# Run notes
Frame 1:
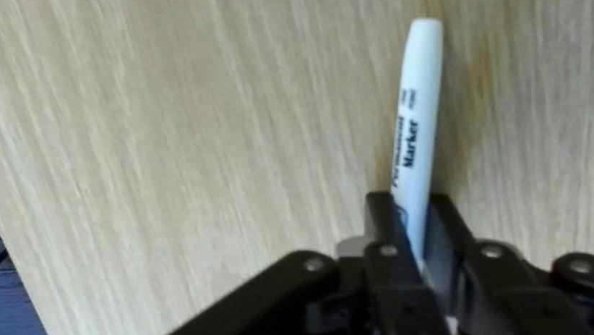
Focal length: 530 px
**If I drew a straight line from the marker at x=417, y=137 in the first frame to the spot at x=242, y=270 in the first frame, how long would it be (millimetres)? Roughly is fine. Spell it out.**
eighty-seven millimetres

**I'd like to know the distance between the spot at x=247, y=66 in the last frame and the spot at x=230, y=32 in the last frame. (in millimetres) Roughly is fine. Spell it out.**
eleven millimetres

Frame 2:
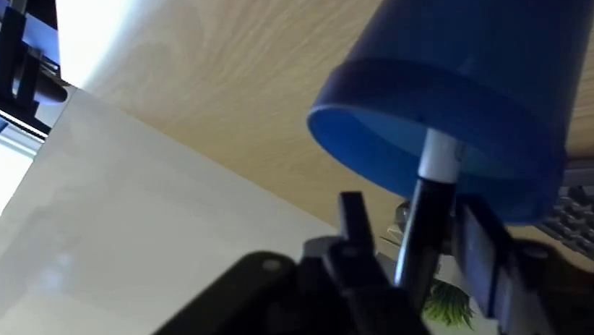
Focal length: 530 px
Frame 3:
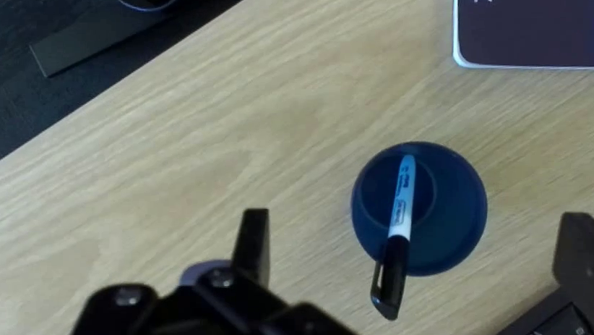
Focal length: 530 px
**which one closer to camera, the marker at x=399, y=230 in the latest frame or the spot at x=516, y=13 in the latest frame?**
the marker at x=399, y=230 in the latest frame

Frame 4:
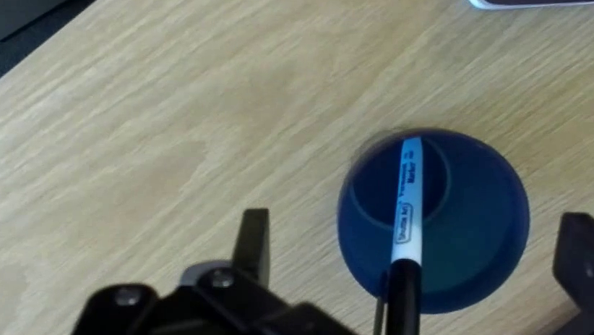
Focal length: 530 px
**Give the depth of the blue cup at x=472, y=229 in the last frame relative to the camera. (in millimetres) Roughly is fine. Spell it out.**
two hundred thirty millimetres

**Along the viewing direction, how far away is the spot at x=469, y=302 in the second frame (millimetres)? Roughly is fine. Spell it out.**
six hundred fifty-two millimetres

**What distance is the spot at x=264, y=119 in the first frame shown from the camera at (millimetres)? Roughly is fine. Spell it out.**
one hundred seventy-four millimetres

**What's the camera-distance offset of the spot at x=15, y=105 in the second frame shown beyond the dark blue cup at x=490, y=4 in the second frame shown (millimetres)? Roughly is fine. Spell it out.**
one thousand two hundred sixty-eight millimetres

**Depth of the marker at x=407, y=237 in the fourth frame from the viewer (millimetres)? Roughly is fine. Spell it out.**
two hundred eleven millimetres

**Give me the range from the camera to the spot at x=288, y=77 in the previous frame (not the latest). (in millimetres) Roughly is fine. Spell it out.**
three hundred seventy-six millimetres

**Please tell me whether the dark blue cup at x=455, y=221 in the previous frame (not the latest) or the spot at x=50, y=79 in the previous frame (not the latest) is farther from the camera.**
the spot at x=50, y=79 in the previous frame (not the latest)

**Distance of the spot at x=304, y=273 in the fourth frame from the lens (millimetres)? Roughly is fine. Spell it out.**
three hundred eight millimetres

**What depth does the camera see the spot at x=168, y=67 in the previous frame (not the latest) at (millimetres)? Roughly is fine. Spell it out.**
three hundred seventy-nine millimetres

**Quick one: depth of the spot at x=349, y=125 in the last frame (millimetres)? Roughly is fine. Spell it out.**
two hundred ninety millimetres

